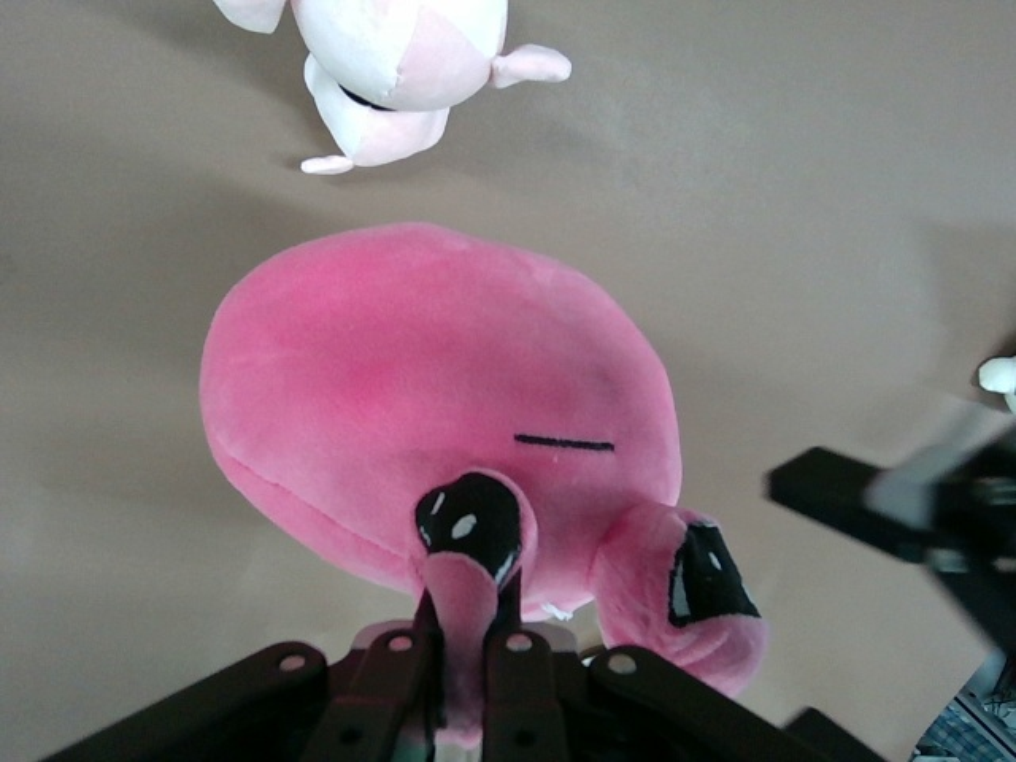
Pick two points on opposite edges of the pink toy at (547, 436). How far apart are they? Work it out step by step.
True size ~ 11.8 cm
Edge pixels: (376, 580), (651, 350)
Apparent size = sqrt((651 - 376)**2 + (580 - 350)**2) = 359 px
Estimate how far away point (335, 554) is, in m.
0.19
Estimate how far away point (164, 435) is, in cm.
48.4
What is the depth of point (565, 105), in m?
0.46
